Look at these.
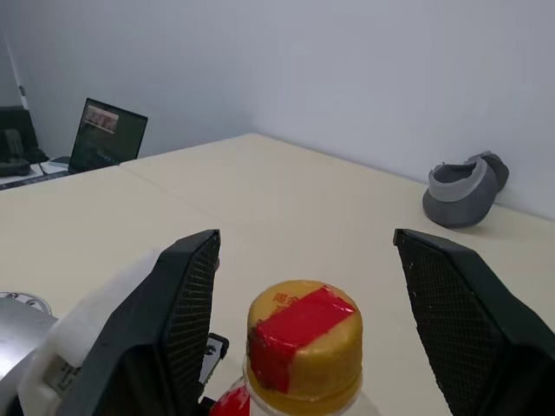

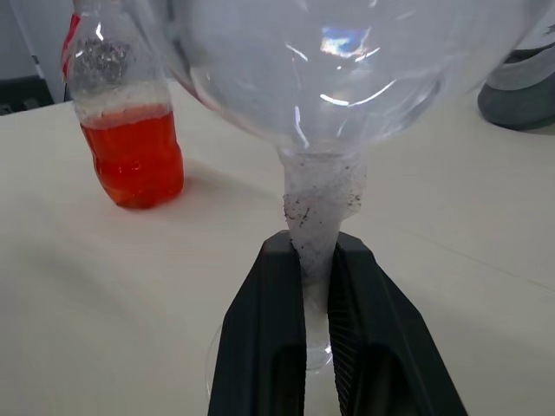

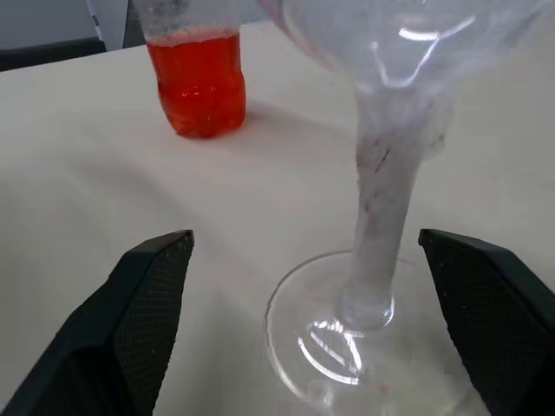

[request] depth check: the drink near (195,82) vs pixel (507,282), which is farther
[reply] drink near (195,82)
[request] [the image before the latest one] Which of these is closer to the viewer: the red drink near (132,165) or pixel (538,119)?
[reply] red drink near (132,165)
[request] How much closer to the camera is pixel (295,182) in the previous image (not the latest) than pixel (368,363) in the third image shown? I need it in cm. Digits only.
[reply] 4.1
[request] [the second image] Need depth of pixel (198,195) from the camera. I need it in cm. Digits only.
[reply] 28.5
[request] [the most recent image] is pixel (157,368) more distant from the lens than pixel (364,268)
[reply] no
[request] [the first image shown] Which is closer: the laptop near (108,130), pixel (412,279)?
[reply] pixel (412,279)
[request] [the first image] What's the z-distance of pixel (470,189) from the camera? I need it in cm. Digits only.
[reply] 46.8
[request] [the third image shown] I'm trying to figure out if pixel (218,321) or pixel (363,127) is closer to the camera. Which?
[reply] pixel (363,127)
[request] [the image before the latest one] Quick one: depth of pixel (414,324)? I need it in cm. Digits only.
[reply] 6.3
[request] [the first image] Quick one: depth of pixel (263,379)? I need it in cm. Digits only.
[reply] 8.1
